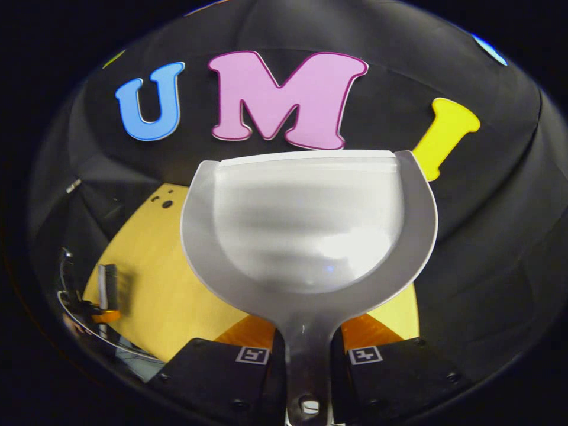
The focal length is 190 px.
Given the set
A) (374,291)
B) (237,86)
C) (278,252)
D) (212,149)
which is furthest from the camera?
(212,149)

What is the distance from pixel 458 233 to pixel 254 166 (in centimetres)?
74.9

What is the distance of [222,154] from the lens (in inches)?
20.40

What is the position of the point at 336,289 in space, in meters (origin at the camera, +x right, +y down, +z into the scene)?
(0.040, 0.068, 0.133)

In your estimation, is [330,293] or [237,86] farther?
[237,86]

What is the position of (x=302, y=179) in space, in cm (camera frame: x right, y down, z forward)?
(1.6, -3.4, 16.8)

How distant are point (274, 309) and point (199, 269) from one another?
63 millimetres

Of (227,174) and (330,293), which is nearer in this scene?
(330,293)

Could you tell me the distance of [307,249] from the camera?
6.10 inches

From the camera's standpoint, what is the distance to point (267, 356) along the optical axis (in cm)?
6.0

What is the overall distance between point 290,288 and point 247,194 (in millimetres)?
104

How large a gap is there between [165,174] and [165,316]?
1.904 feet

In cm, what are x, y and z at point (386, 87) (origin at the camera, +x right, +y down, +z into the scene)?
(18.8, -28.7, 25.1)

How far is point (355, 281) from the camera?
133 mm

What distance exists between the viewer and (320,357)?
0.231 feet

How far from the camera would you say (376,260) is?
136 millimetres

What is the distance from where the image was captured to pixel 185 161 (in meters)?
0.569

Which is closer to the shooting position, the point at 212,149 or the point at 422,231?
the point at 422,231

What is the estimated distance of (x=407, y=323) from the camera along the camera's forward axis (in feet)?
0.982

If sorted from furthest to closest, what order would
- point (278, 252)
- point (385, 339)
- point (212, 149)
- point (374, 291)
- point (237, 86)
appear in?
point (212, 149) > point (237, 86) > point (278, 252) > point (374, 291) > point (385, 339)

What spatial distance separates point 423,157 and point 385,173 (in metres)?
0.334

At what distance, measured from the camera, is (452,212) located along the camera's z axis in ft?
1.476

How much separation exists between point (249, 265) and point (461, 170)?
1.836 feet
